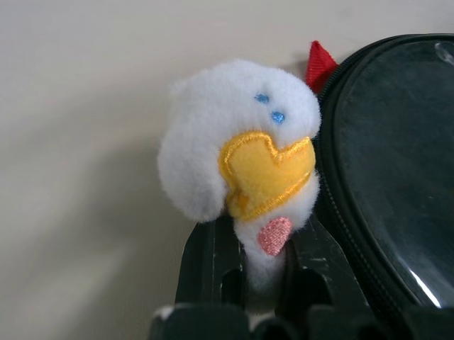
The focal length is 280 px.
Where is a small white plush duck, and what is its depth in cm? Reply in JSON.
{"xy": [240, 156], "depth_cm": 6.4}
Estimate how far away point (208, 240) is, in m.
0.065
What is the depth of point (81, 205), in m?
0.112
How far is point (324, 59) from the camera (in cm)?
14.5
